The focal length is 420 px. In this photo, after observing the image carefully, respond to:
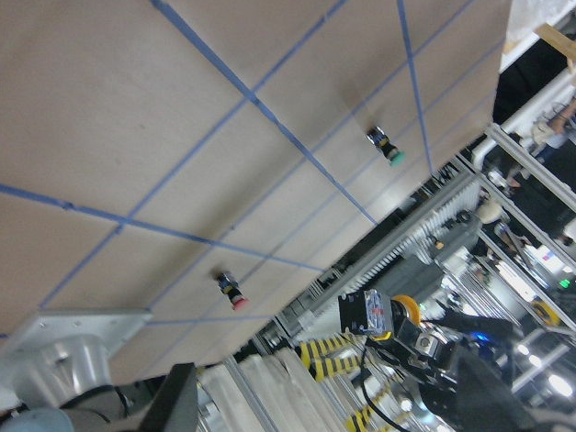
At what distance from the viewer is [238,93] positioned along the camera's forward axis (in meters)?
0.446

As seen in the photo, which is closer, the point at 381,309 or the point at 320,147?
the point at 381,309

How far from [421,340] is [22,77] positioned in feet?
1.513

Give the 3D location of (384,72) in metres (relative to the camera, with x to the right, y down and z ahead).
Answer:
(0.126, -0.189, 0.555)

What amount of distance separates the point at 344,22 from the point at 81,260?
397 millimetres

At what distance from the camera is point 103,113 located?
380mm

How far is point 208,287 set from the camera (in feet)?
2.294

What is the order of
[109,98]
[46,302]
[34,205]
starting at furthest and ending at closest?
1. [46,302]
2. [34,205]
3. [109,98]

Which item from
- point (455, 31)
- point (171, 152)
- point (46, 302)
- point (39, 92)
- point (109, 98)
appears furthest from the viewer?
point (455, 31)

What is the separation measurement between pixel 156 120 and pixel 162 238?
17.4 centimetres

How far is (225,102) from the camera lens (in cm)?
44.6

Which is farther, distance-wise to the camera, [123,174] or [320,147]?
[320,147]

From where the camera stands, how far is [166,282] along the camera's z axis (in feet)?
2.006

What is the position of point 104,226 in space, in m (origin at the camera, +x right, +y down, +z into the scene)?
(-0.203, 0.011, 0.471)

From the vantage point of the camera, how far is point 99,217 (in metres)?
0.459

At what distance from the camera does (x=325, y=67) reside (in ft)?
1.608

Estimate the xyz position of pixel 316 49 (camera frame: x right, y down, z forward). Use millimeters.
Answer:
(31, -183, 463)

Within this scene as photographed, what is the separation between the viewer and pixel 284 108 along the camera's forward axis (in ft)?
1.639

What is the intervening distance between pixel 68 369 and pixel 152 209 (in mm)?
273

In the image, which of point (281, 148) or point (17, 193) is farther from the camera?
point (281, 148)

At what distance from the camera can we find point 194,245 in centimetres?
58.7

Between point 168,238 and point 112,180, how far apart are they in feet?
0.429

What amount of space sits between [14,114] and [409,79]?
483 millimetres
